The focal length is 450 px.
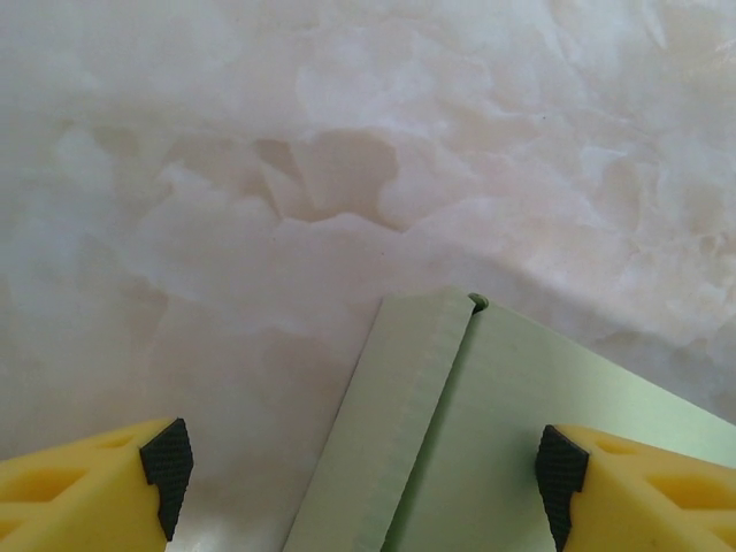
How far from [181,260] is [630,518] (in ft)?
0.328

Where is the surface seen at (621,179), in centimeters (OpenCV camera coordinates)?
(9.3, -3.6, 16.0)

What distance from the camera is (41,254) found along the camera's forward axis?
0.320ft

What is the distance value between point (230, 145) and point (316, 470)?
85 mm

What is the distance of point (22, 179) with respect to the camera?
97 millimetres

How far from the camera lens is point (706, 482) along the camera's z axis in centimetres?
6.9

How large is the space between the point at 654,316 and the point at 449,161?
3.89 inches

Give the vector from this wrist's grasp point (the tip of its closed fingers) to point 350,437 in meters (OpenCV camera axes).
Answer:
(-0.003, 0.002, 0.010)

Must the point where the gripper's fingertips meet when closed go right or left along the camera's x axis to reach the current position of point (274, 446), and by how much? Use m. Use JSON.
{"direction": "left", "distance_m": 0.022}

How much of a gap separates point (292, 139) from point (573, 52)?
107 mm

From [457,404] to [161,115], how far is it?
9.4cm

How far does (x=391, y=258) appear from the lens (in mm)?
127

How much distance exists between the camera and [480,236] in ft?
0.452

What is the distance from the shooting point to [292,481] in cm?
11.5

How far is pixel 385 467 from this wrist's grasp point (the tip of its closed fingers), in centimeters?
1.0

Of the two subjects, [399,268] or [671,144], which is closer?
[399,268]

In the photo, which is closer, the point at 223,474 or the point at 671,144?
the point at 223,474

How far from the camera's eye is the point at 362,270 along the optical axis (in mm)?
124

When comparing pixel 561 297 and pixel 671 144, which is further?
pixel 671 144

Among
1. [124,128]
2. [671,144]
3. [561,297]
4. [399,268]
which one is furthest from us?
[671,144]

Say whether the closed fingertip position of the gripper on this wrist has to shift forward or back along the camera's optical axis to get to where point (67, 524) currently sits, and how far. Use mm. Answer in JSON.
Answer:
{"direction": "back", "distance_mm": 36}

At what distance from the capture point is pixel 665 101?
170 mm

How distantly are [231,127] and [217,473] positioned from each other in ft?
0.279

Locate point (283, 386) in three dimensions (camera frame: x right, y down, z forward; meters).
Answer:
(-0.020, 0.027, 0.115)

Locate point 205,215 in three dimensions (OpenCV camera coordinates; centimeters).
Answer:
(-3.8, -1.6, 11.0)

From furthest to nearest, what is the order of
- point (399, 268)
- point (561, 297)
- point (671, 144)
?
point (671, 144) → point (561, 297) → point (399, 268)

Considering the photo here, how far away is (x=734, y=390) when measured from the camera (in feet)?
0.583
